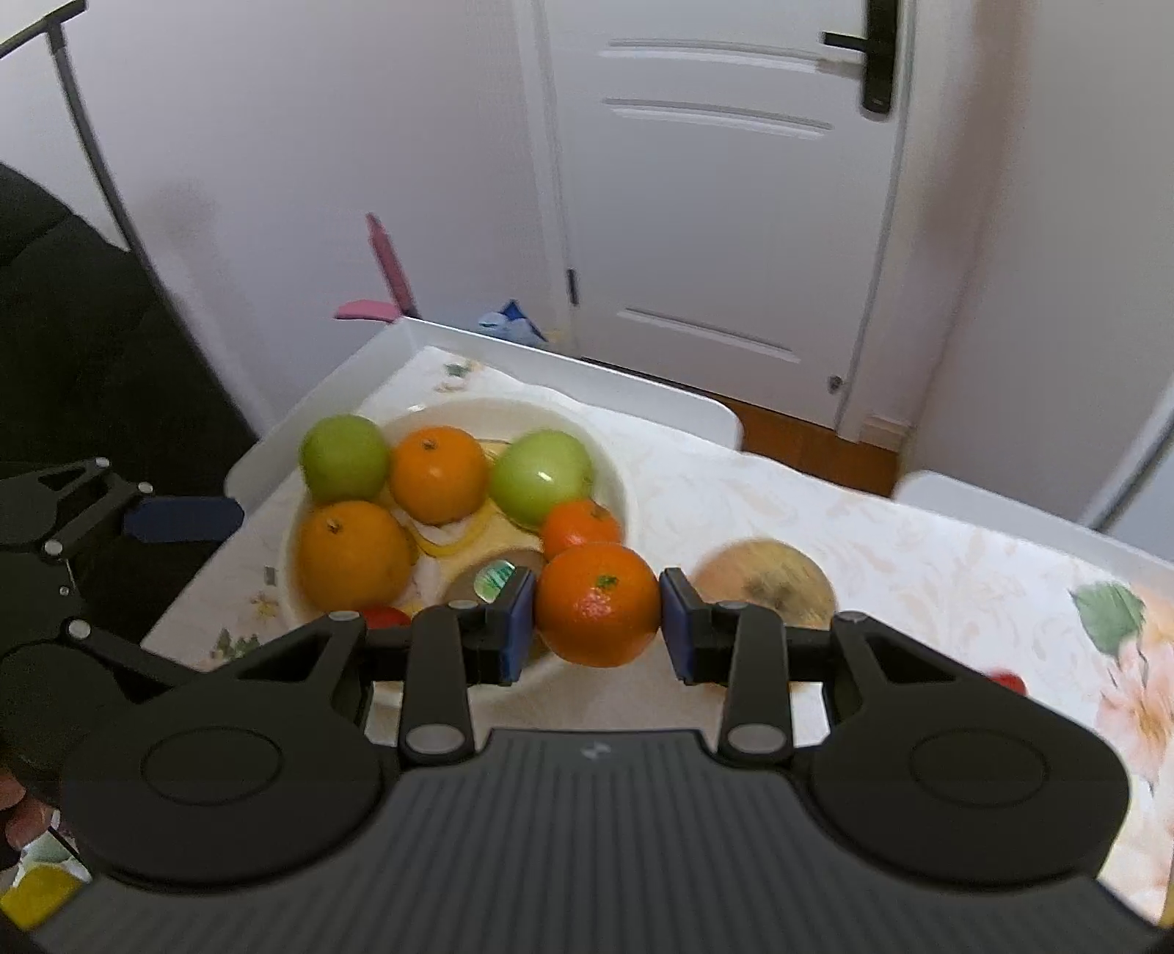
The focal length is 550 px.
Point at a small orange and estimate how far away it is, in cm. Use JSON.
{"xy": [596, 607], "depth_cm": 12.4}
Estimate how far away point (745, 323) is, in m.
1.27
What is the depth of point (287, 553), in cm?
26.7
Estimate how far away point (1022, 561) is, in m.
0.25
